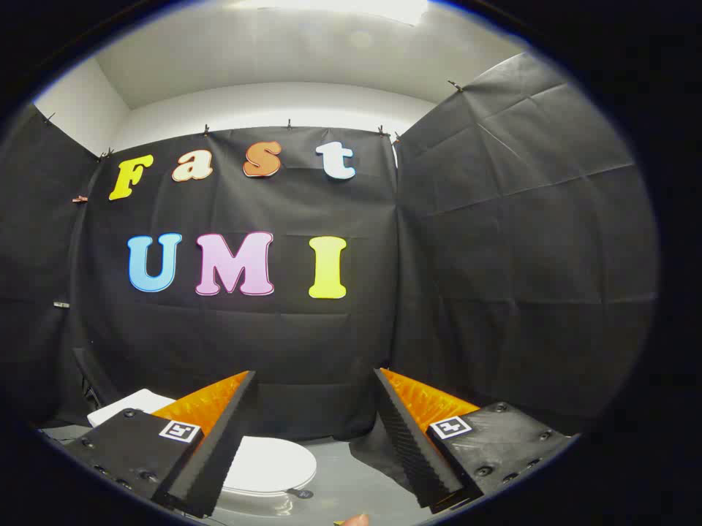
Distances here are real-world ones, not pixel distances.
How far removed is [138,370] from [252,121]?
5.944 ft

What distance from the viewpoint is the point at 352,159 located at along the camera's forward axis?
1172 mm

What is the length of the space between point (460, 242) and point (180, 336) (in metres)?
1.271

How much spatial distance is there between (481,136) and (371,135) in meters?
0.787

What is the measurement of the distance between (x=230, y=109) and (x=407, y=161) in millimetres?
1214

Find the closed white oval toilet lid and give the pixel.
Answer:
(270, 465)

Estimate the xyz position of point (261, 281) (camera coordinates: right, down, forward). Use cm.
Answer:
(-38.8, 9.3, 97.2)

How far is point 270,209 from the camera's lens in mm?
1040

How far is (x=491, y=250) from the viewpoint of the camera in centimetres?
64.8

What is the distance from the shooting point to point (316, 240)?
1.057 meters

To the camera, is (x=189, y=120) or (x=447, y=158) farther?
(x=189, y=120)

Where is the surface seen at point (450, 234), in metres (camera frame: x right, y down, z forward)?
(0.376, -0.120, 0.827)

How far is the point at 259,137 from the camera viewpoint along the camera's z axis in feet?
3.538

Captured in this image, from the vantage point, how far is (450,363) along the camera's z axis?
726mm

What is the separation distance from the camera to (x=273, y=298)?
0.971m

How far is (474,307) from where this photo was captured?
0.690 metres
